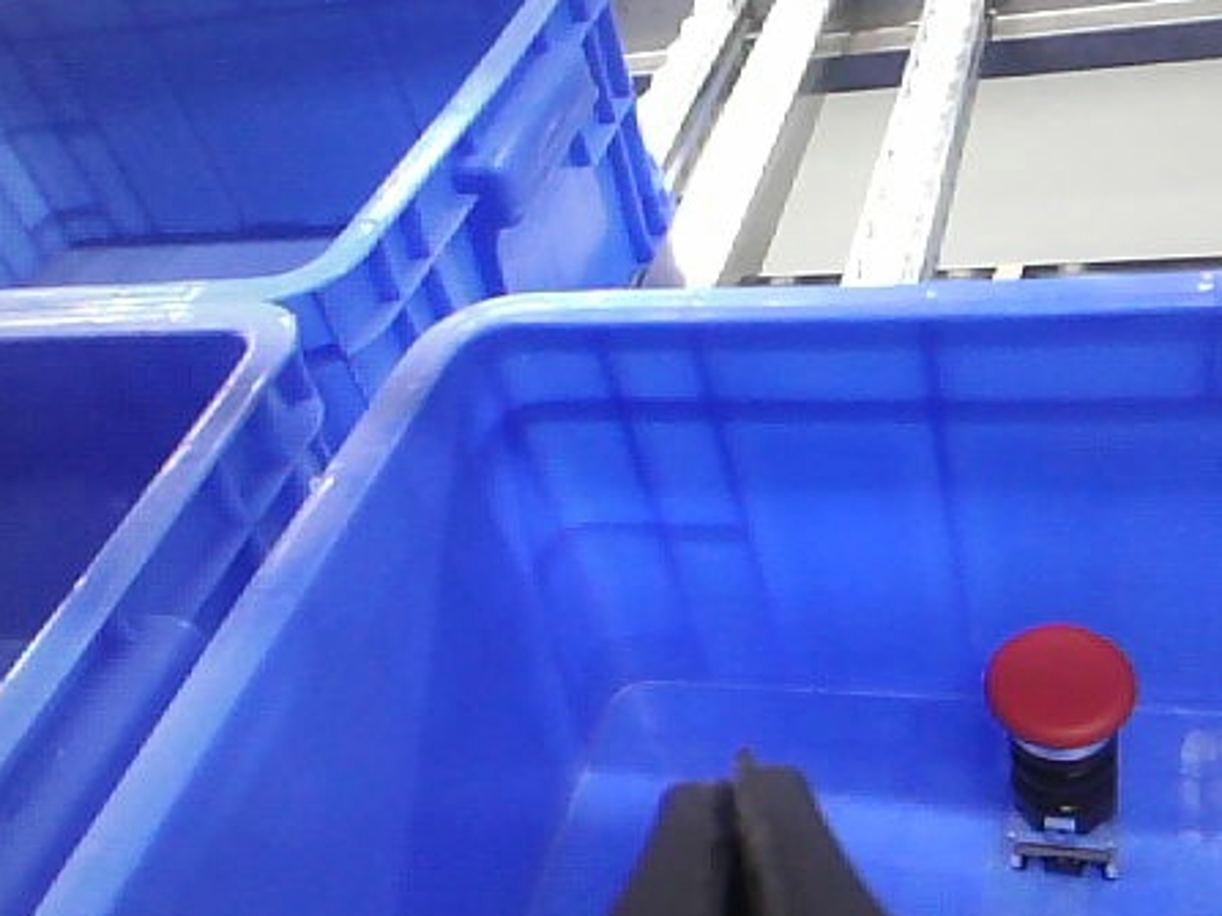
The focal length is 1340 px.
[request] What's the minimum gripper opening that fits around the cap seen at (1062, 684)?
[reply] The cap seen at (1062, 684): about 3.8 cm.
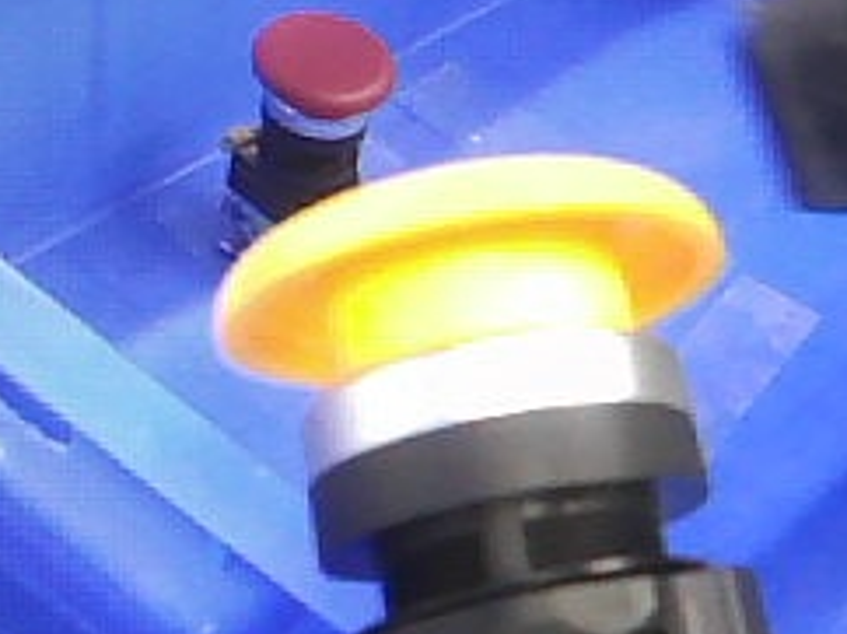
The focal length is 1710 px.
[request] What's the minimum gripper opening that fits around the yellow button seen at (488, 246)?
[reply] The yellow button seen at (488, 246): about 1.1 cm.
